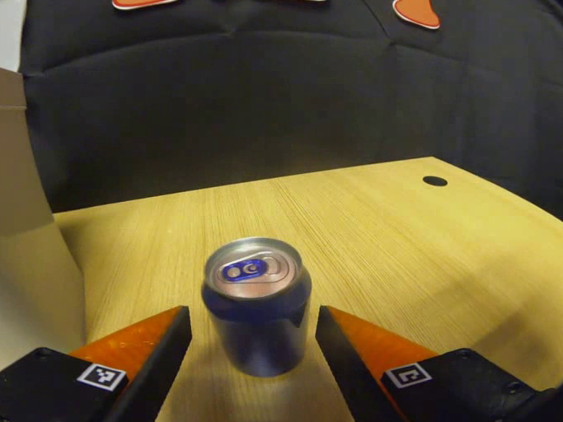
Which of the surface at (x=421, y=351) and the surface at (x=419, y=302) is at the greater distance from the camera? surface at (x=419, y=302)
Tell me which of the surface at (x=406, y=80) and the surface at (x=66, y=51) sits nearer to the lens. surface at (x=66, y=51)
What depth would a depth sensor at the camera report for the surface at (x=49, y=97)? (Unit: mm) 287
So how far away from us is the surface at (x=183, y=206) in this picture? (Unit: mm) 461
